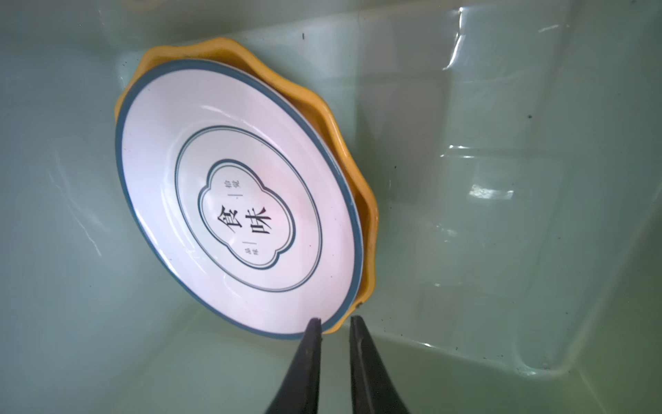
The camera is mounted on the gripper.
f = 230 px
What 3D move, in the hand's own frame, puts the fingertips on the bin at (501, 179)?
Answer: The move is 0.085 m right, 0.042 m up and 0.046 m forward.
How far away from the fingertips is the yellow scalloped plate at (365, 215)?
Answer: That's about 0.053 m.
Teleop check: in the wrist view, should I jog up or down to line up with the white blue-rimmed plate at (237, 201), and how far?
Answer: I'd say 0.015 m up.
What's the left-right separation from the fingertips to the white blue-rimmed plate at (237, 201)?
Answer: Should be 0.064 m left.
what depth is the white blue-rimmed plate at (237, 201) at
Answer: Depth: 0.156 m.
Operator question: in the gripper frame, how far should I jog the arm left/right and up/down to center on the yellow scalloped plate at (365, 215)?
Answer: Aligning the claw with the yellow scalloped plate at (365, 215) in the gripper's own frame takes 0.018 m right and 0.025 m up.
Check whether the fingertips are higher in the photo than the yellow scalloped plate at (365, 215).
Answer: No.
